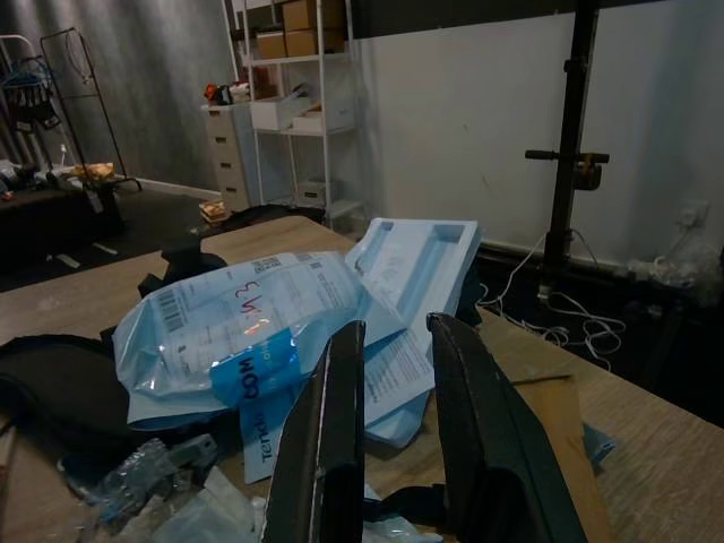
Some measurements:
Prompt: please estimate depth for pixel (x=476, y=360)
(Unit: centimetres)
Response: 8.6 cm

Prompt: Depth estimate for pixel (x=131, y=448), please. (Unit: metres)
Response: 0.274 m

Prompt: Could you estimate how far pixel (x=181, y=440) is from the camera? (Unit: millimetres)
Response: 285 mm

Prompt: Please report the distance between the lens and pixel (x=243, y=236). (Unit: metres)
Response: 0.723 m

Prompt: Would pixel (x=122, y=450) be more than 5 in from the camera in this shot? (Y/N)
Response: Y

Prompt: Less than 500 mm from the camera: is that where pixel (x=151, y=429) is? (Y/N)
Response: Y

